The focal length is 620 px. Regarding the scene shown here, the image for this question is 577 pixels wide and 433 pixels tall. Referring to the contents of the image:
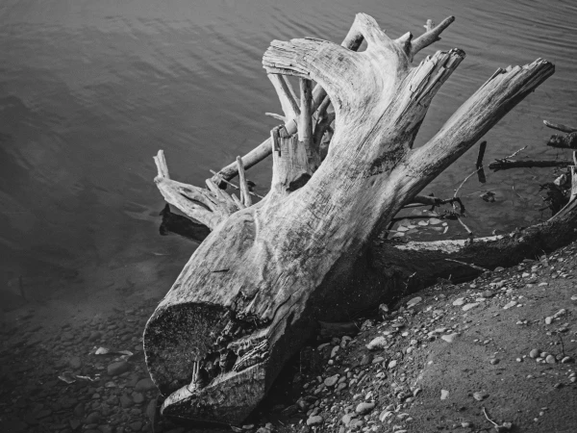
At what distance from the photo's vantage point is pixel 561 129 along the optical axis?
7.87 metres

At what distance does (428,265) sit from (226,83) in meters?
6.09

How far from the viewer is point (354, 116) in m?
5.40

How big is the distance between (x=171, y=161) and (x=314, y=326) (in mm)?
4371

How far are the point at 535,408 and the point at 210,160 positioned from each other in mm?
5768

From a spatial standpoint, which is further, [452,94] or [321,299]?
[452,94]

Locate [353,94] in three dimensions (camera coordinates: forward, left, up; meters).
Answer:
(5.57, -0.58, 1.09)

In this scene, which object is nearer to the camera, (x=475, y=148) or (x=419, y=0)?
(x=475, y=148)

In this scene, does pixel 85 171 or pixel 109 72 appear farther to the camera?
pixel 109 72

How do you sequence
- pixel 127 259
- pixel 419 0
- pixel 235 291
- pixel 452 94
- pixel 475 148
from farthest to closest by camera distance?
pixel 419 0, pixel 452 94, pixel 475 148, pixel 127 259, pixel 235 291

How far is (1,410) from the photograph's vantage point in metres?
4.90

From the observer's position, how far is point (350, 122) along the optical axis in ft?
17.6

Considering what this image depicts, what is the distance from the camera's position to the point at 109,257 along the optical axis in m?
6.80

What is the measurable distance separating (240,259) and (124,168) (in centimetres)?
428

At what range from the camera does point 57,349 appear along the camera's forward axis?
5.50 m

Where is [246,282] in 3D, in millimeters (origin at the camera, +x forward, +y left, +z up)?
(4476, 300, -472)

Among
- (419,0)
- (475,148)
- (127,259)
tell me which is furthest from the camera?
(419,0)

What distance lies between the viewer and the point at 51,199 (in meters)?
7.83

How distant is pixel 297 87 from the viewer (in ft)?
33.6

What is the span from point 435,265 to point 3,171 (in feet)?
19.5

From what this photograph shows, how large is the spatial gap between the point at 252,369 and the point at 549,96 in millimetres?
7213

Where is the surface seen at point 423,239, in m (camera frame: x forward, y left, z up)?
(6.50, -1.40, -0.23)

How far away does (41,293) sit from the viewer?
6339 mm
